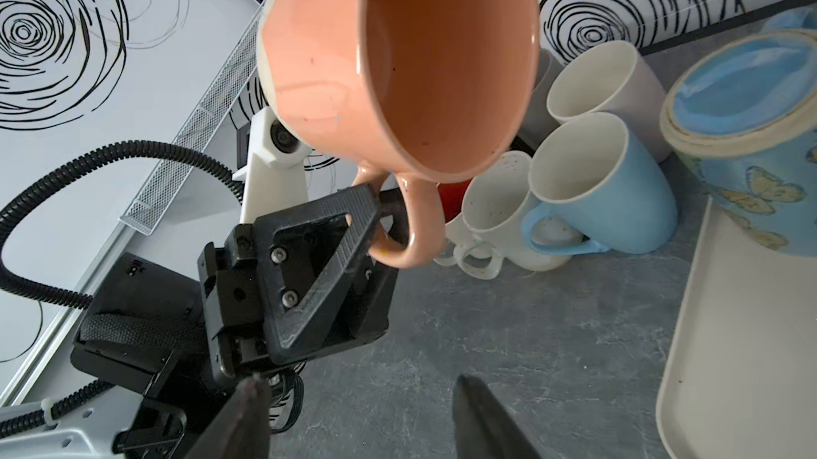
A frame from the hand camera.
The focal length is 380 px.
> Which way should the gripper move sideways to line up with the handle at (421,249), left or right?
right
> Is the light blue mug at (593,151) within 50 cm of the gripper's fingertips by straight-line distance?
yep
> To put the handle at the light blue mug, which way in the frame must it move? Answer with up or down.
up
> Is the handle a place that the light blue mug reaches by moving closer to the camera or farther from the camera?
closer
